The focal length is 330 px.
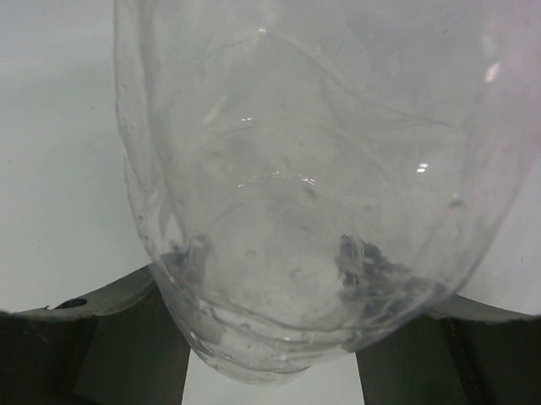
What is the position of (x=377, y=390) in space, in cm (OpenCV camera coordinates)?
(3.0, 5.5, 9.7)

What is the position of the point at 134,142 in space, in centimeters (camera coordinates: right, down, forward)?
(-9.5, -4.3, 22.5)

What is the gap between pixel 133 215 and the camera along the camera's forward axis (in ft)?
0.710

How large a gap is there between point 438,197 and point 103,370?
39.2 cm

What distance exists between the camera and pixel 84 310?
6.7cm

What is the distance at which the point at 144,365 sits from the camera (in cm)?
8.1

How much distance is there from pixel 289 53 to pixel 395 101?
0.134 metres

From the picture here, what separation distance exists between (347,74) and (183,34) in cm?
15.5

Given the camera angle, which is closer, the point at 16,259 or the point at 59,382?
the point at 59,382

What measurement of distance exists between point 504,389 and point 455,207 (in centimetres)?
39.7

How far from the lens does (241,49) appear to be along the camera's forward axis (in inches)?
10.41

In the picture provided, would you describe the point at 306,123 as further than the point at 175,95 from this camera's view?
Yes

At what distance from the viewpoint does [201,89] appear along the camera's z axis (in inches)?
9.79

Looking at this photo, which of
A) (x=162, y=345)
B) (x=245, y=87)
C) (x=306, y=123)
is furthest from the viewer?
(x=306, y=123)

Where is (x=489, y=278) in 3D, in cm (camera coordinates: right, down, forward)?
(26.8, 9.1, 40.7)

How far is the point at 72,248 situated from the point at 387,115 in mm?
303

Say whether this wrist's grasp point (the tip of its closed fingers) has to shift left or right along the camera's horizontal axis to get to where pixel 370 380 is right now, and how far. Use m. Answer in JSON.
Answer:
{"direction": "right", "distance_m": 0.032}

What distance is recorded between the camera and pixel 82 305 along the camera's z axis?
0.241 ft

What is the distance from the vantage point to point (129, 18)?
23.0 cm

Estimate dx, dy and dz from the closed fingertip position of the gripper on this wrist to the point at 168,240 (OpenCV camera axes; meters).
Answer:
(-0.069, 0.007, 0.071)

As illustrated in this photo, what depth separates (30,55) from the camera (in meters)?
0.199

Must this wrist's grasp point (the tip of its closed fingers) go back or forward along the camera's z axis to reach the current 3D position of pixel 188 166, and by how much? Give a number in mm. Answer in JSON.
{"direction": "forward", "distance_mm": 88}

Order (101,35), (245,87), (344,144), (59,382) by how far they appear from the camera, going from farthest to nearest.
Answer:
1. (344,144)
2. (245,87)
3. (101,35)
4. (59,382)

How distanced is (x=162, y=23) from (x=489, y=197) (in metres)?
0.438

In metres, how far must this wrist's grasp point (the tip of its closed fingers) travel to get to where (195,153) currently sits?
0.121

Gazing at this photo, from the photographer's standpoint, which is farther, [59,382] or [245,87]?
[245,87]

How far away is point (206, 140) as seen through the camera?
0.810 feet
